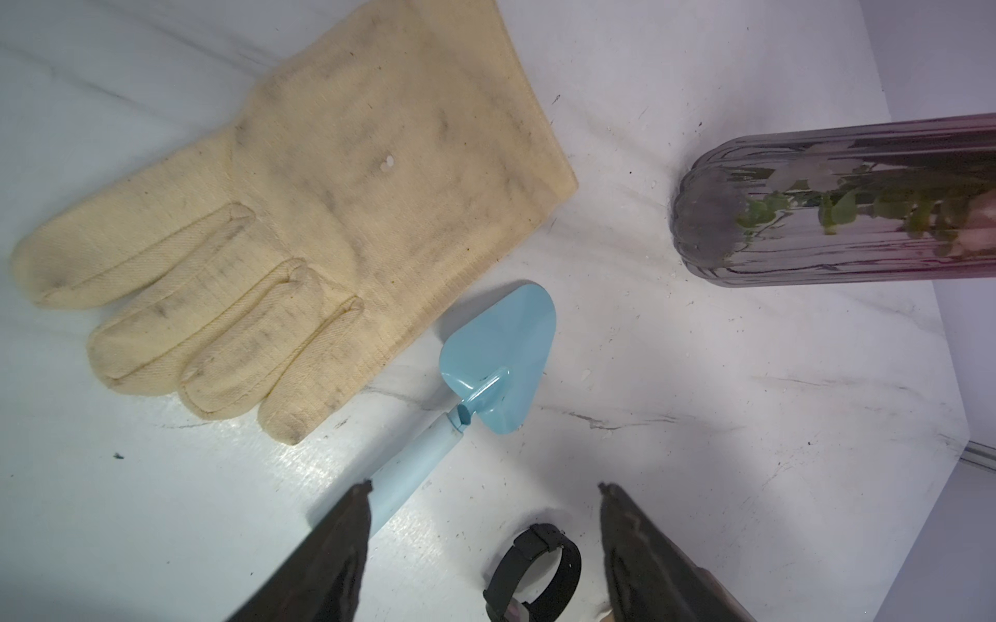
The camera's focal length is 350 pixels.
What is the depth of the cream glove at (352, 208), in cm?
16.6
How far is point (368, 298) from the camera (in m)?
0.188
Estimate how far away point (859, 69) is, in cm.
34.0
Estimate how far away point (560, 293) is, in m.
0.243
